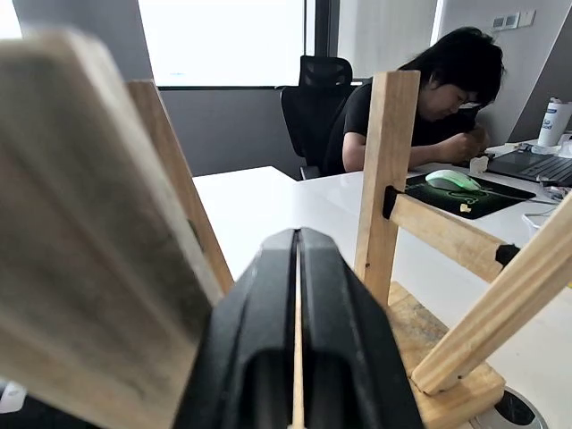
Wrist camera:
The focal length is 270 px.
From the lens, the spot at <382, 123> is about 20 cm away.
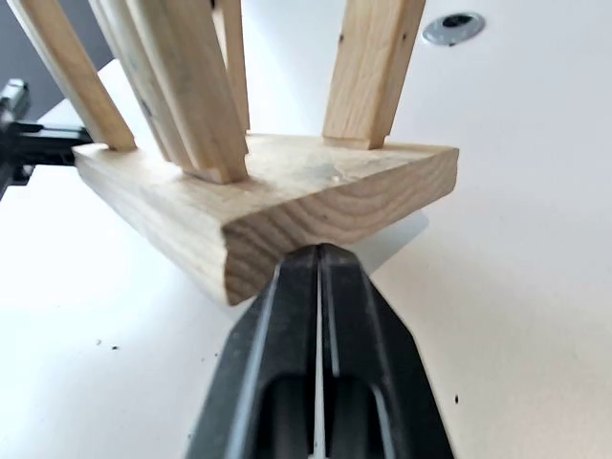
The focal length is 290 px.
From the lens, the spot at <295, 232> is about 9 cm away.
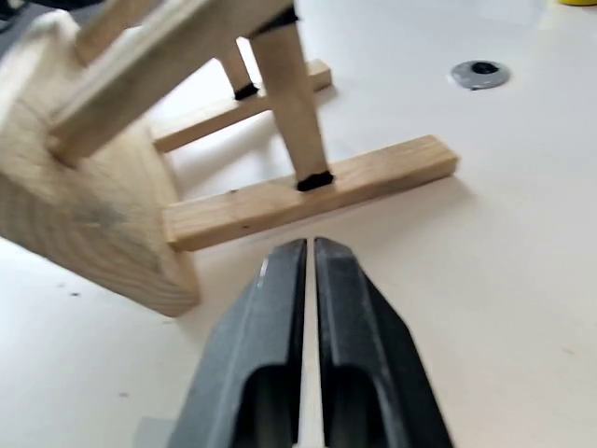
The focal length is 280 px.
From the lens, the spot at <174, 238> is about 19 cm away.
